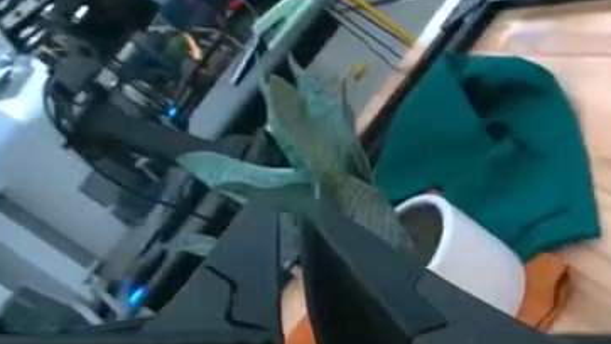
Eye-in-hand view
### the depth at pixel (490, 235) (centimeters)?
42.6 centimeters.

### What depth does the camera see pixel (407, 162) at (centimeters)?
58.2 centimeters.

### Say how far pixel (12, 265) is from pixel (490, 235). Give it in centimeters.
457.7 centimeters.

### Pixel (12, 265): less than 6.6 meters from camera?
Yes.

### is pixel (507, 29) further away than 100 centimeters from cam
No.

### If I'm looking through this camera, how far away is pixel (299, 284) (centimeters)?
9.3 centimeters.

